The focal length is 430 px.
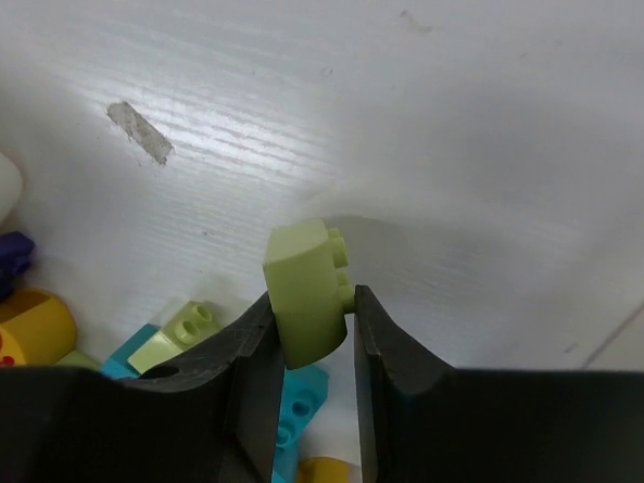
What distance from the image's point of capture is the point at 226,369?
0.08m

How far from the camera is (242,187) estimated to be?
0.576 ft

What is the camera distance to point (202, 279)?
185mm

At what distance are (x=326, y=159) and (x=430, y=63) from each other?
5.4 cm

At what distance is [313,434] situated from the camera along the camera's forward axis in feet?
0.65

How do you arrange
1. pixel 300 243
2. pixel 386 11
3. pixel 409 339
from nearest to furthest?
pixel 409 339 < pixel 300 243 < pixel 386 11

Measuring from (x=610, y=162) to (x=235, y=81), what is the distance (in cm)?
15.3

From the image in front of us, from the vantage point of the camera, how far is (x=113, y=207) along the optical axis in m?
0.18

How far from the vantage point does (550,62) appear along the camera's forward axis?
0.16m

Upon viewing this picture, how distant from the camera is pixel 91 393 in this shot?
1.47 inches

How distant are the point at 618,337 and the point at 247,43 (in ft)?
0.65

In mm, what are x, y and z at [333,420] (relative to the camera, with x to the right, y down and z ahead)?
(6, 83, 196)

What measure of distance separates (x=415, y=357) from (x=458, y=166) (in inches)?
4.21

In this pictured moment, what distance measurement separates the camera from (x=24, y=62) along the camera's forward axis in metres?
0.17

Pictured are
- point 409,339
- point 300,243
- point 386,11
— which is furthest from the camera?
point 386,11

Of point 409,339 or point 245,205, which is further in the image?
point 245,205

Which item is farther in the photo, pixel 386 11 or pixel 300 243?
pixel 386 11

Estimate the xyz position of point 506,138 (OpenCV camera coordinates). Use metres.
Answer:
(0.073, -0.041, 0.166)

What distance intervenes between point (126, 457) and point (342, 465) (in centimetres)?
18.0

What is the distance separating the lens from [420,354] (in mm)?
86

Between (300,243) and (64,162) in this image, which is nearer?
(300,243)

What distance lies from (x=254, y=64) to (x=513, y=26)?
0.10 metres

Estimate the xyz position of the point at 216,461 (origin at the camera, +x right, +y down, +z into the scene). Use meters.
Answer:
(-0.016, 0.033, 0.065)
